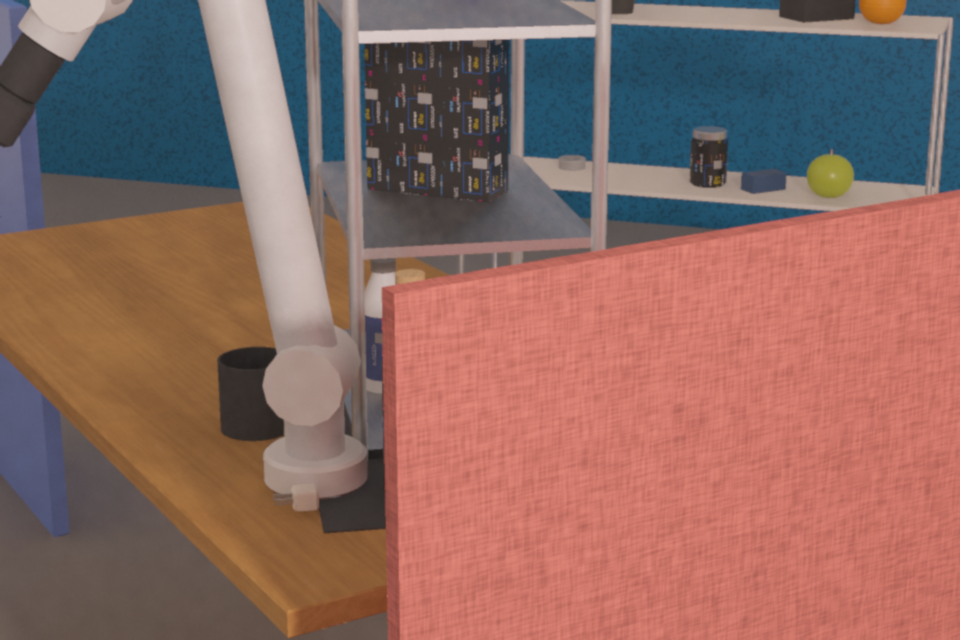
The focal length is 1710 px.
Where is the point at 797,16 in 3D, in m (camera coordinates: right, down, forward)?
(0.561, -0.536, 3.021)

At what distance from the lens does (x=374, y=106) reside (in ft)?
6.516

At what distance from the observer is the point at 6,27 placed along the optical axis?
9.585 ft

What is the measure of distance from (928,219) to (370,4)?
0.713m

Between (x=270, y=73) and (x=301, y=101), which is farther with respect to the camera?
(x=301, y=101)

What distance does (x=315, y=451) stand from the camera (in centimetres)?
174.8

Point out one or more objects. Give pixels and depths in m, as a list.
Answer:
- charger (300, 498): 1.709 m
- mug (246, 395): 1.885 m

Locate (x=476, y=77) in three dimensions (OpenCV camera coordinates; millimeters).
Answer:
(-4, -272, 1922)

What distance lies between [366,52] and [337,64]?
3.652m

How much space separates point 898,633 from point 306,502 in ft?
1.924

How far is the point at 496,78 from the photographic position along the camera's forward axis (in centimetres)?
193.6

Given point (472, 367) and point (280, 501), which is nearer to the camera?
point (472, 367)

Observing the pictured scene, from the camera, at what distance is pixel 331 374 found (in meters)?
1.705

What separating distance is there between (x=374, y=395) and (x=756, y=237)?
2.400 feet

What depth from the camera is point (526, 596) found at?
4.433 feet

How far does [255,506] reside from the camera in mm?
1735

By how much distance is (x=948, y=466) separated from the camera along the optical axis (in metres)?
1.571
